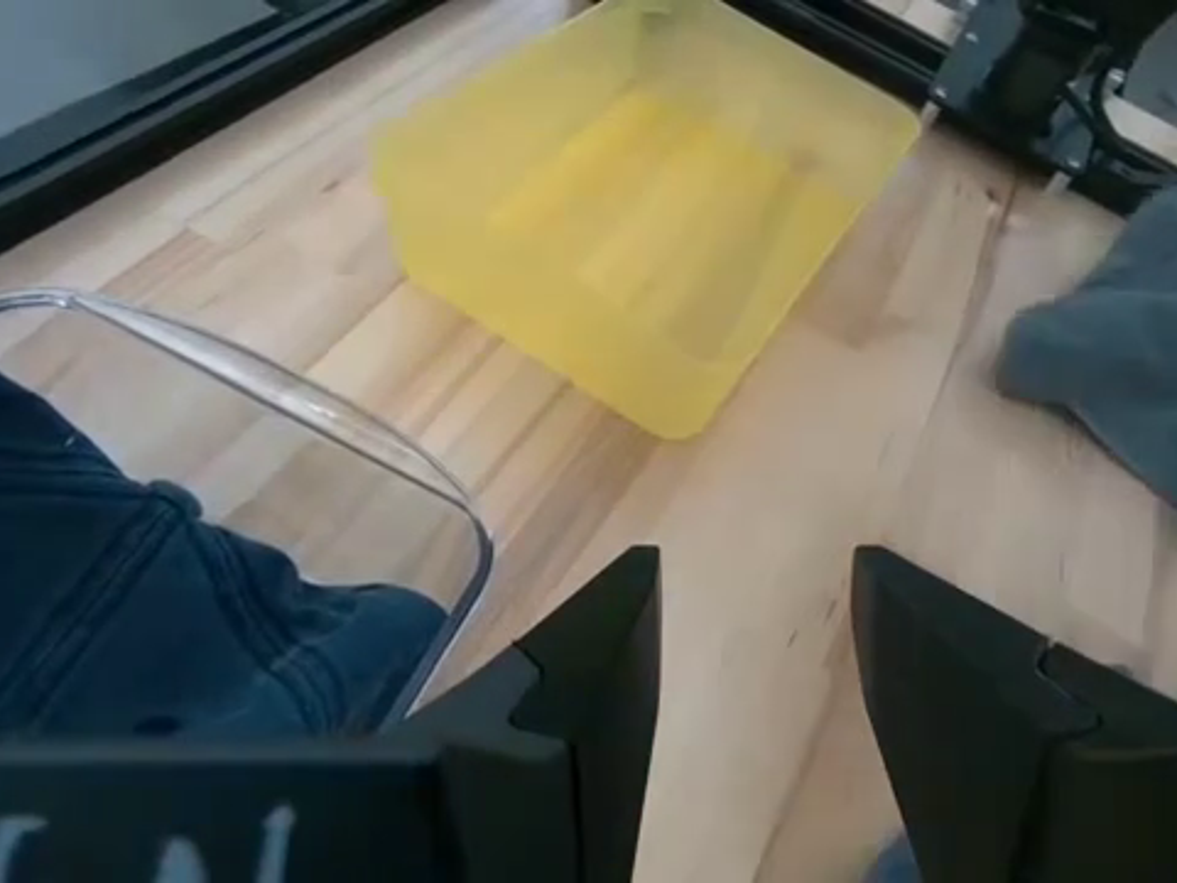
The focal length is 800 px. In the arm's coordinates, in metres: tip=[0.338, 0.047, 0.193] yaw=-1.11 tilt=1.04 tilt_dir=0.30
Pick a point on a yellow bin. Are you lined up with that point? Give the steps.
Yellow bin: pixel (628, 185)
Where the gripper would land if it went straight down: (555, 873)
Offset right in the image ≈ 0.000 m
Offset up in the image ≈ 0.355 m
Image right, in the arm's axes = (cos(yaw), sin(yaw)) = (cos(-1.11), sin(-1.11)) = (0.445, -0.896)
Image up, in the arm's axes = (-sin(yaw), cos(yaw)) = (0.896, 0.445)
Move = offset right × image right + offset up × image up = 0.000 × (0.445, -0.896) + 0.355 × (0.896, 0.445) = (0.318, 0.158) m
Goal = tip + move = (0.338, 0.047) + (0.318, 0.158) = (0.656, 0.205) m
Distance to move = √(0.318² + 0.158²) = 0.355 m
Lined up (within 0.02 m)? 0.355 ≥ 0.02, so no
